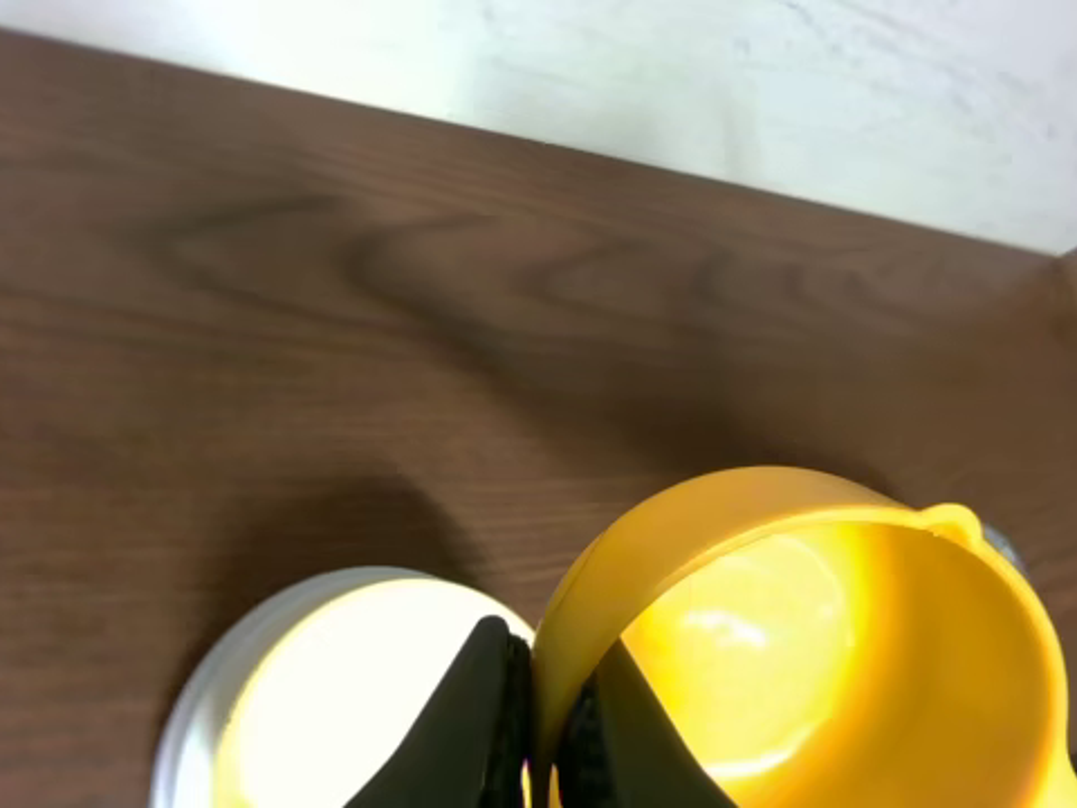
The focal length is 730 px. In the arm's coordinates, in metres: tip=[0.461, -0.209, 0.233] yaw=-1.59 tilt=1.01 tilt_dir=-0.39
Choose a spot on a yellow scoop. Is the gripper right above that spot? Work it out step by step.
Yellow scoop: at (826, 618)
Where the gripper would land: (290, 712)
Error right in the picture ≈ 0.055 m
Error up in the picture ≈ 0.010 m
Picture right, in the arm's axes = (cos(yaw), sin(yaw)) = (cos(-1.59), sin(-1.59)) = (-0.019, -1.000)
Picture up, in the arm's axes = (-sin(yaw), cos(yaw)) = (1.000, -0.019)
Move = error right × picture right + error up × picture up = 0.055 × (-0.019, -1.000) + 0.010 × (1.000, -0.019) = (0.009, -0.055) m
Goal = tip + move = (0.461, -0.209) + (0.009, -0.055) = (0.470, -0.264) m
Length of the move = √(0.009² + (-0.055)²) = 0.056 m
Lined up (within 0.02 m)? 0.056 ≥ 0.02, so no
